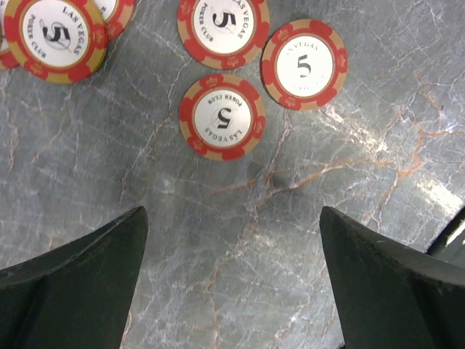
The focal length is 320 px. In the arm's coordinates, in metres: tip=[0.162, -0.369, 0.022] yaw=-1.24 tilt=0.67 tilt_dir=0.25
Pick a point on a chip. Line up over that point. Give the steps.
Chip: pixel (304, 62)
Going straight down, the gripper lands at: (232, 207)
Gap right in the image ≈ 0.033 m
Gap up in the image ≈ 0.069 m
Image right, in the arm's axes = (cos(yaw), sin(yaw)) = (cos(-1.24), sin(-1.24)) = (0.325, -0.946)
Image up, in the arm's axes = (-sin(yaw), cos(yaw)) = (0.946, 0.325)
Move = gap right × image right + gap up × image up = 0.033 × (0.325, -0.946) + 0.069 × (0.946, 0.325) = (0.076, -0.009) m
New position = tip + move = (0.162, -0.369) + (0.076, -0.009) = (0.238, -0.378) m
Distance to move = √(0.076² + (-0.009)²) = 0.077 m
Lined up to begin with (within 0.02 m)? 0.077 ≥ 0.02, so no
